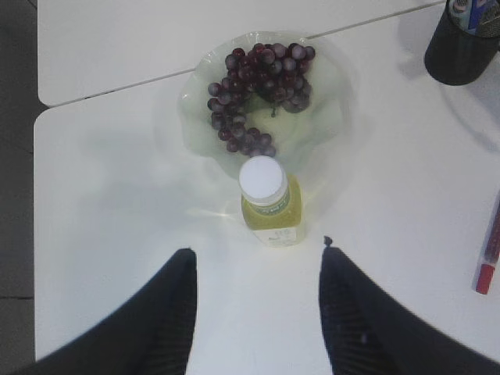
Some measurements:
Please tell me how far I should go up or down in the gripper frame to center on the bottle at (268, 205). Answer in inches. The up/down offset of the bottle at (268, 205) from the tool axis, in the gripper frame, is 3 inches down.
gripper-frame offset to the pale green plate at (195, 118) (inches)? Go 3 inches to the left, 2 inches down and 17 inches forward.
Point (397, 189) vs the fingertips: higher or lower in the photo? Point (397, 189) is higher in the photo.
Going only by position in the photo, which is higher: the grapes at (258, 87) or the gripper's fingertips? The grapes at (258, 87) is higher in the photo.
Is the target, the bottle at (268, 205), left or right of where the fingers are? That's right.
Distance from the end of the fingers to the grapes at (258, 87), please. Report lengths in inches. approx 17 inches
